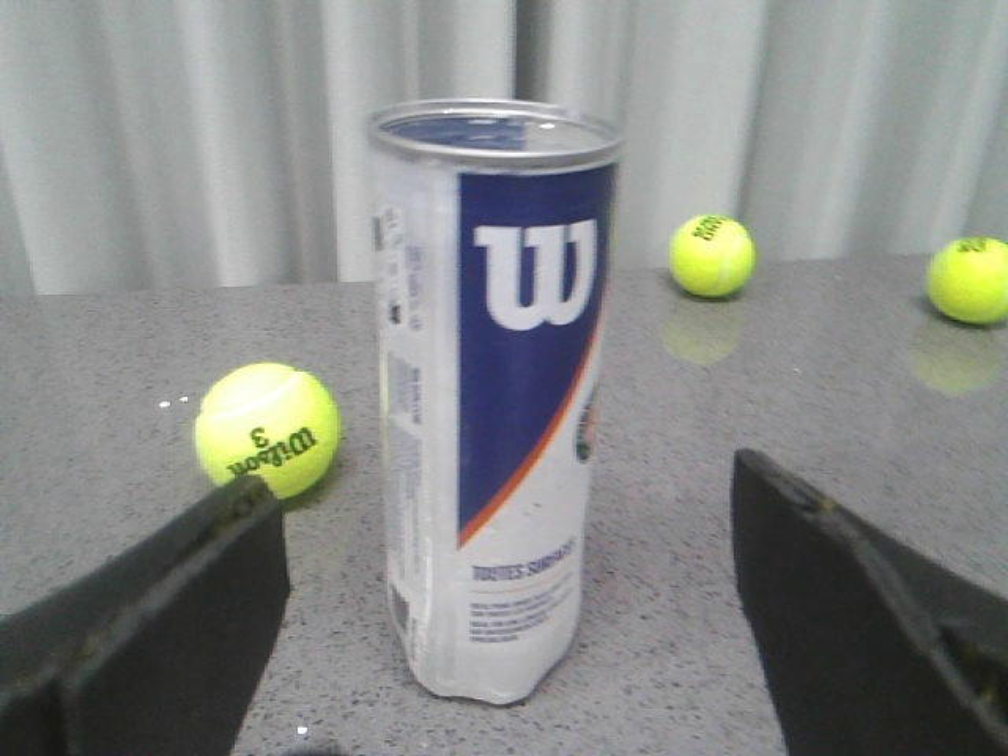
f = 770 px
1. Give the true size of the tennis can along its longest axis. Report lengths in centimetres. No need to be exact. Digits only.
21
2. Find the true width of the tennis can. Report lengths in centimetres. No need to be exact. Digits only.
7
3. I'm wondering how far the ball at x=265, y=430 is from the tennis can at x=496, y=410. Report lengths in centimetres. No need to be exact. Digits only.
16
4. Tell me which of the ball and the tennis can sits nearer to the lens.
tennis can
